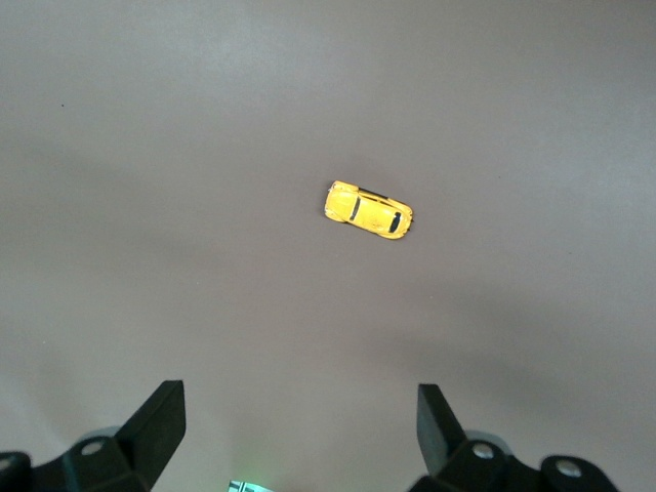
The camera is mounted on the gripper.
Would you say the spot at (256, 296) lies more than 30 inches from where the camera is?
no

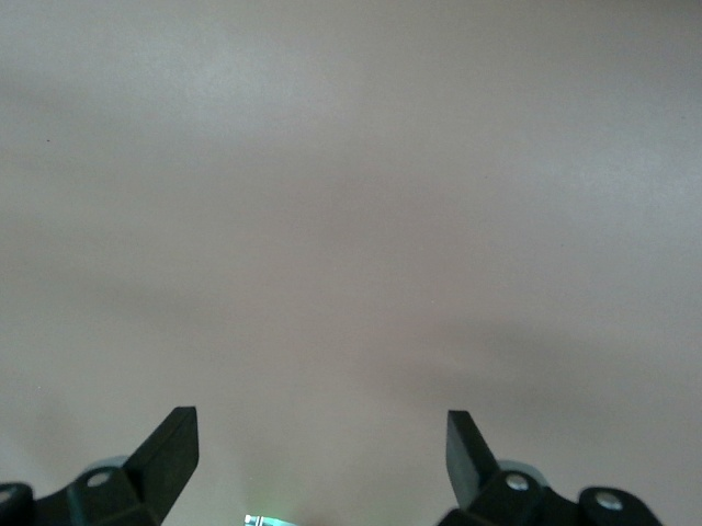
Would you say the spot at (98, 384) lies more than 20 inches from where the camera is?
yes

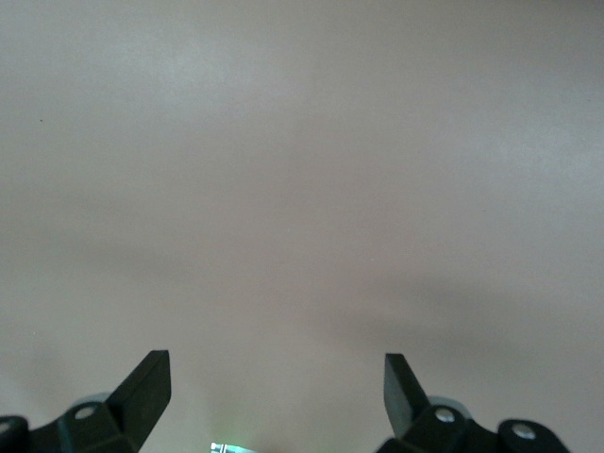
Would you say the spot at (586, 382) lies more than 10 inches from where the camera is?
yes

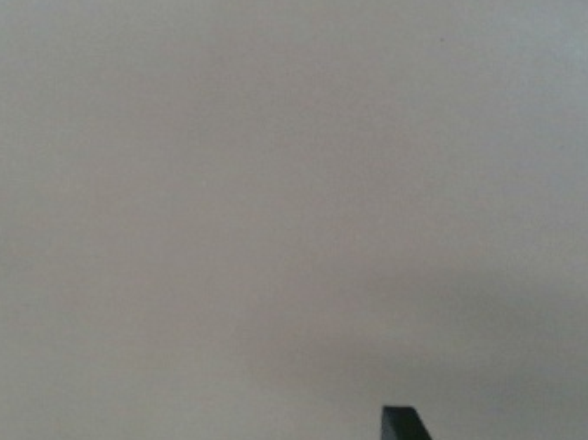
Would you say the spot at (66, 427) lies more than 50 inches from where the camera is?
no

